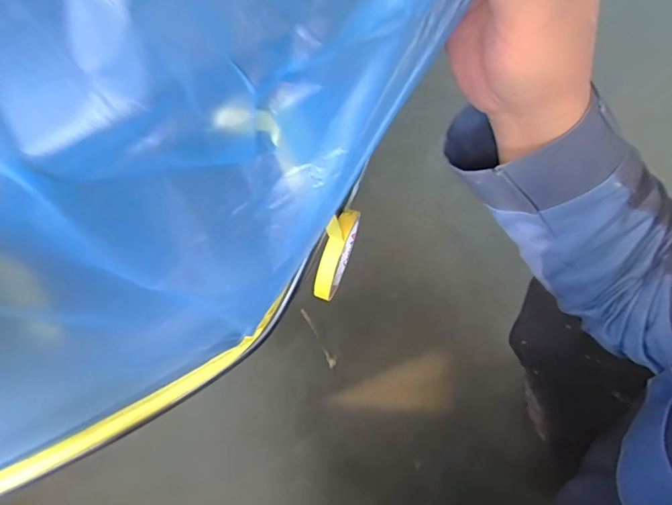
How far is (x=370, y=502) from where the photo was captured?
72.3cm

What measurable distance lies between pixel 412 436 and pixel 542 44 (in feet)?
2.247

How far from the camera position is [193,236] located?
0.225 m

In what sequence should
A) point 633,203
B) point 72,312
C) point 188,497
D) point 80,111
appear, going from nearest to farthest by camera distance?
point 80,111 → point 72,312 → point 633,203 → point 188,497

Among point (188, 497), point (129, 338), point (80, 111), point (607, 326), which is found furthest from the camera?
point (188, 497)

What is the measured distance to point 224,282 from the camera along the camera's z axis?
0.259 meters

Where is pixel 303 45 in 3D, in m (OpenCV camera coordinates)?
(-0.013, -0.082, 0.180)

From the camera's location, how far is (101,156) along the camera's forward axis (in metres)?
0.160

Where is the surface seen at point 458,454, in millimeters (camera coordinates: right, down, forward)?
(199, 328, 737)

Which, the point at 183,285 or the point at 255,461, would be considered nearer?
the point at 183,285

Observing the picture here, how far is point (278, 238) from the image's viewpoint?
259mm

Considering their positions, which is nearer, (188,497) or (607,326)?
(607,326)

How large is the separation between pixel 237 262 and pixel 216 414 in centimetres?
59.0

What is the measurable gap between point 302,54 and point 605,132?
0.591 feet

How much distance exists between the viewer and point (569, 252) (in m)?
0.314

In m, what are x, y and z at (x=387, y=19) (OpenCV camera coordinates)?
(0.022, -0.098, 0.191)

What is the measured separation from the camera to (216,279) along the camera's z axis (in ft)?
0.837

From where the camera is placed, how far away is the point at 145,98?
15.1cm

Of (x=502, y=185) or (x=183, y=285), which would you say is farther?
(x=502, y=185)

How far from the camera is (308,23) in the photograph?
0.569 ft

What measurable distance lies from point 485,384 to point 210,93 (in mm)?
714

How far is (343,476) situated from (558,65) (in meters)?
0.701

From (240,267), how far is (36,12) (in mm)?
157
